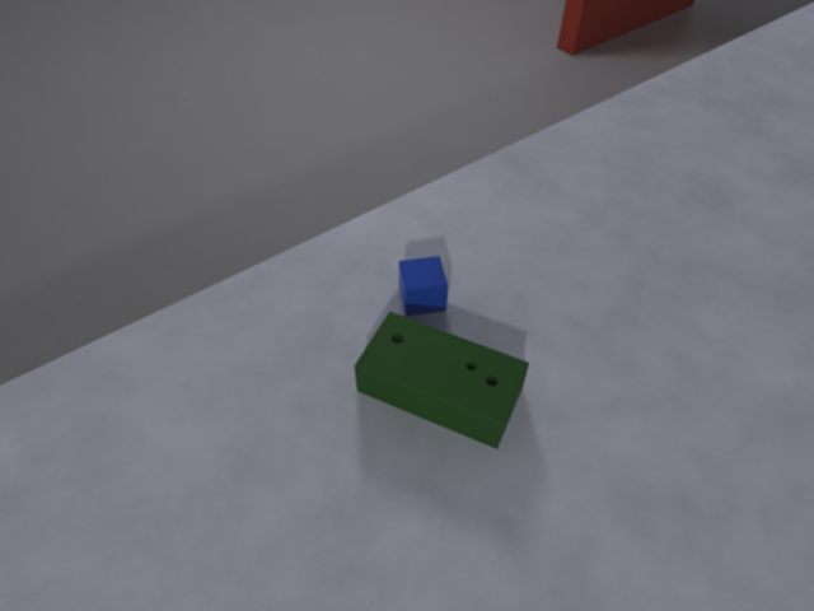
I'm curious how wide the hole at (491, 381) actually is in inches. 0.3
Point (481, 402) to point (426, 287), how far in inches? 3.5
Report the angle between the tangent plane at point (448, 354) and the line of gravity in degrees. 90
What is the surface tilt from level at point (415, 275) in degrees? 0
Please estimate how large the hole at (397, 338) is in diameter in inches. 0.3
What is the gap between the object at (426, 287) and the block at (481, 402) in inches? 0.8
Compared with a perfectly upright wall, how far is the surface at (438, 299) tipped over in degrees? 0
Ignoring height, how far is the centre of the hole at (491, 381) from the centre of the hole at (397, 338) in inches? 2.4
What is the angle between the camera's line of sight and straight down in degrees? 41
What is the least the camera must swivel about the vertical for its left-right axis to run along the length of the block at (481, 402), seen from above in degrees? 25
